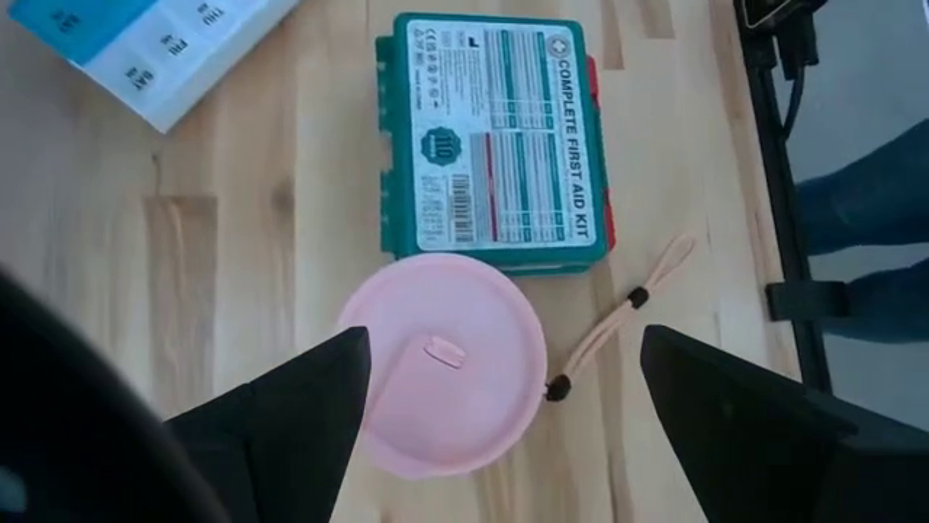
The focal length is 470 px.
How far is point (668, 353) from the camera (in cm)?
9.4
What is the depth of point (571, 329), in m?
0.293
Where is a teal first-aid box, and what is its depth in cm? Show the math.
Pixel: (495, 193)
Edges: (392, 146), (601, 140)
Apparent size = √((601 − 392)² + (146 − 140)²) = 209 px
Physical size ≈ 11.7 cm
Depth = focal length × physical size ÷ apparent size = 470 × 11.7 ÷ 209 = 26.3 cm
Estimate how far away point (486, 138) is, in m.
0.253
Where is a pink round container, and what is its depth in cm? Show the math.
Pixel: (456, 390)
Edges: (424, 254), (471, 469)
Apparent size = √((471 − 424)² + (469 − 254)²) = 220 px
Physical size ≈ 8.9 cm
Depth = focal length × physical size ÷ apparent size = 470 × 8.9 ÷ 220 = 19.0 cm
